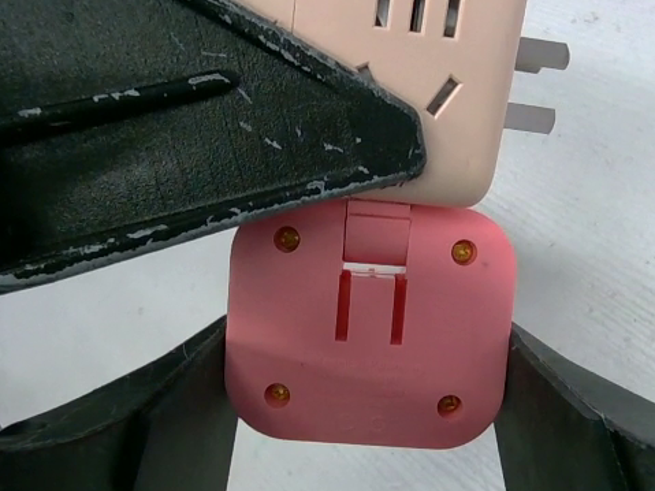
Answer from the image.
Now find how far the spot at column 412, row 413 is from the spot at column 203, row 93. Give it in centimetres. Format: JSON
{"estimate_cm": 8.0}
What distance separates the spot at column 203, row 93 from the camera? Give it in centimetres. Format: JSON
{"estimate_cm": 8.8}
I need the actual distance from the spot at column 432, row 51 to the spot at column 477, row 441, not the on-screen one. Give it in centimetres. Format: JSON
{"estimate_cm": 21.2}
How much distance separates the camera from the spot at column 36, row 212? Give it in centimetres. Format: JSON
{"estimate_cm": 8.7}
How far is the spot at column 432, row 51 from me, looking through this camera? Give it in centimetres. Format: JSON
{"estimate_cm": 9.8}
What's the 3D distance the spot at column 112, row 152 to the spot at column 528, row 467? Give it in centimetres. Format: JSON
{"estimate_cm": 9.6}
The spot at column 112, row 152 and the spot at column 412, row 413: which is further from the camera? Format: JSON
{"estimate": "spot at column 412, row 413"}
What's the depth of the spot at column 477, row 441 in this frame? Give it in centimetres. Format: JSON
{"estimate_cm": 25.5}
